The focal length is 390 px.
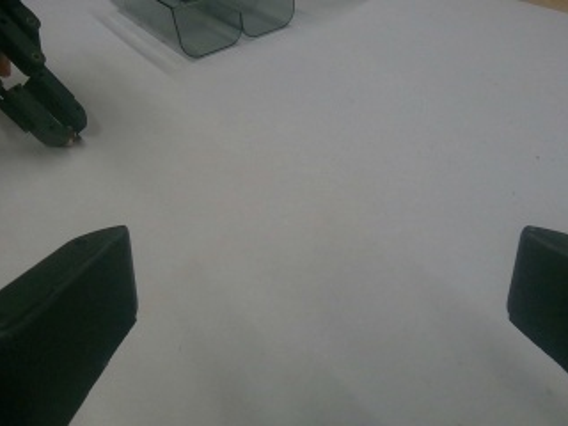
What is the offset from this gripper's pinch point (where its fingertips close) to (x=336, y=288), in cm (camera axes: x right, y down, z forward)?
(1.5, 2.7, 5.7)

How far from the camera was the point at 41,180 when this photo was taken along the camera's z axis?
0.23 meters

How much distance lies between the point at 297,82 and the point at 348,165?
107 mm

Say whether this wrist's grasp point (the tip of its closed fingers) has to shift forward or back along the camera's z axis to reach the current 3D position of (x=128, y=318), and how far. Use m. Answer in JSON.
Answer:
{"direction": "back", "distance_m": 0.027}

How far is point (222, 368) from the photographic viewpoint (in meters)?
0.15

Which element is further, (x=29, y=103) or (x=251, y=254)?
(x=29, y=103)

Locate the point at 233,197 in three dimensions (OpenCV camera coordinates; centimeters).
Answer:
(-2.8, -0.8, 21.2)

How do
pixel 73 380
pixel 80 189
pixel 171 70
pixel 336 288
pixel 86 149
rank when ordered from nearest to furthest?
pixel 73 380
pixel 336 288
pixel 80 189
pixel 86 149
pixel 171 70

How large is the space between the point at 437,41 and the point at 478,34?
1.58 inches

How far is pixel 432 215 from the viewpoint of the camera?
19.7cm

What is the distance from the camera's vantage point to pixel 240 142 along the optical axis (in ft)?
0.81

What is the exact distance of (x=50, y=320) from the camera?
6.0 cm

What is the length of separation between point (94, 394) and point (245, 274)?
75 mm

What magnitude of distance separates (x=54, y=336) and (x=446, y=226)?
0.18 meters

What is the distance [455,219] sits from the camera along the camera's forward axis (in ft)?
0.64

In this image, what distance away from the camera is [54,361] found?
6.1cm

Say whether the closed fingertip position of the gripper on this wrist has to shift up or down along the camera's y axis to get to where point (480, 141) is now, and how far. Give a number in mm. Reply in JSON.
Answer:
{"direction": "up", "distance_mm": 51}

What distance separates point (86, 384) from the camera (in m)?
0.07

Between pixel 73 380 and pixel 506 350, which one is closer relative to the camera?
pixel 73 380

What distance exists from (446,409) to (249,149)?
17.2 centimetres

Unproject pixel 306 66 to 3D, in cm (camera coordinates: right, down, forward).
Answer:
(1.8, -12.1, 31.7)

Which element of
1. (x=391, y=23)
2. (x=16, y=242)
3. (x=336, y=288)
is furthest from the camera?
(x=391, y=23)

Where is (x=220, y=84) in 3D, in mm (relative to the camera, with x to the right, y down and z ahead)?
(-50, -102, 303)

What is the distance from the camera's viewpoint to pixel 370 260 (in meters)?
0.18

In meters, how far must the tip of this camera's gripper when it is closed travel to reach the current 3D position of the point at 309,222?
0.09

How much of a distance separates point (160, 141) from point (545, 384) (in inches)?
9.27
